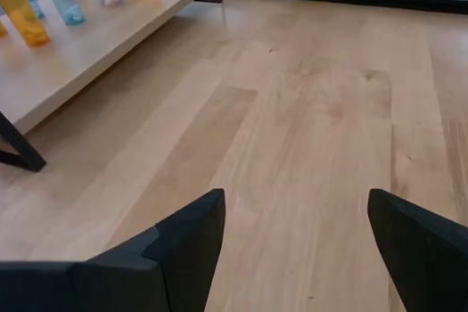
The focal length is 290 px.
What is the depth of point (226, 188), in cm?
22.9
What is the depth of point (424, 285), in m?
0.073
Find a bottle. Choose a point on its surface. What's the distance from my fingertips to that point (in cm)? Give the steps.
Where the fingertips would meet: pixel (294, 205), depth ≈ 11.0 cm
Bottle: pixel (21, 12), depth ≈ 28.4 cm
Ahead = object depth − fingertip depth = 28.4 − 11.0 = 17.4 cm
Right of the fingertips ≈ -25.3 cm
Down from the fingertips ≈ -16.0 cm
Straight-line distance = √(ahead² + right² + down²) = √(17.4² + (-25.3)² + (-16.0)²) = 34.6 cm
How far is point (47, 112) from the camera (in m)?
0.241
